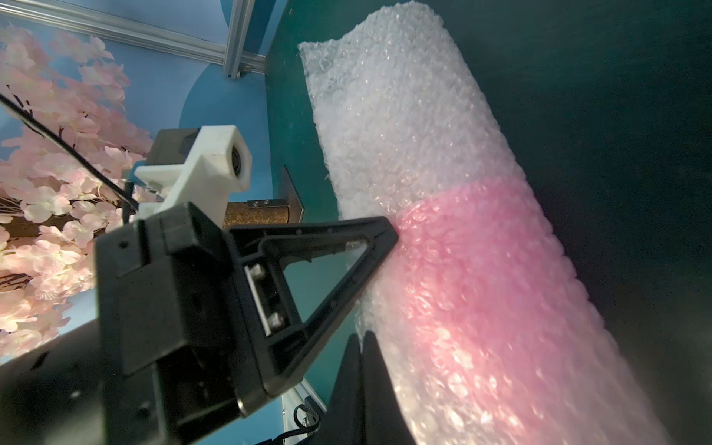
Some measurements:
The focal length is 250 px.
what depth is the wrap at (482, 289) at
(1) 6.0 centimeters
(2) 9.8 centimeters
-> (2) 9.8 centimeters
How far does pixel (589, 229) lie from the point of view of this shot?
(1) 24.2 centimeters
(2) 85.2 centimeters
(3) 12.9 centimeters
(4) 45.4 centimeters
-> (3) 12.9 centimeters
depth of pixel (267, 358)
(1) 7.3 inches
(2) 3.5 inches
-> (2) 3.5 inches
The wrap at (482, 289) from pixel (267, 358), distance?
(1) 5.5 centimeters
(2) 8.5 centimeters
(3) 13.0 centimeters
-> (2) 8.5 centimeters
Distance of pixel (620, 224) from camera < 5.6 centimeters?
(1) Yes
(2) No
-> (2) No
